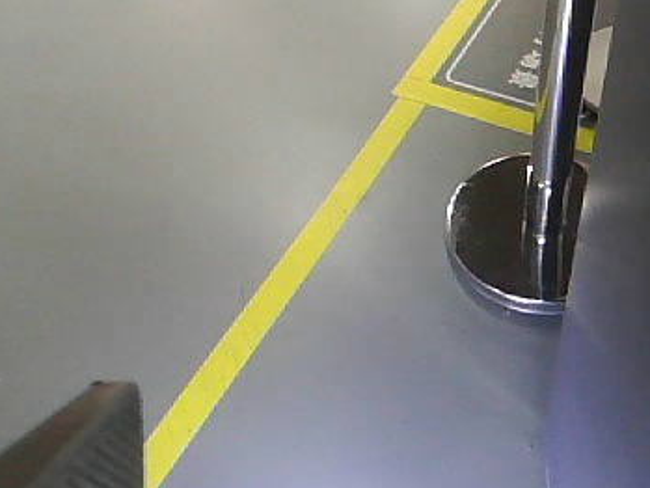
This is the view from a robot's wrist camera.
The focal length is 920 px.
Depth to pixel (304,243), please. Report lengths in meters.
1.485 m.
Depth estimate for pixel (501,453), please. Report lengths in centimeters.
119.4 cm.
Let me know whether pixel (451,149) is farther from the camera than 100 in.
No.
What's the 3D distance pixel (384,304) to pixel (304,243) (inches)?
7.2 in.
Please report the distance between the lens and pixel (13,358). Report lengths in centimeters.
139.2 cm.
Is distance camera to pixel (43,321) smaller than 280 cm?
Yes.
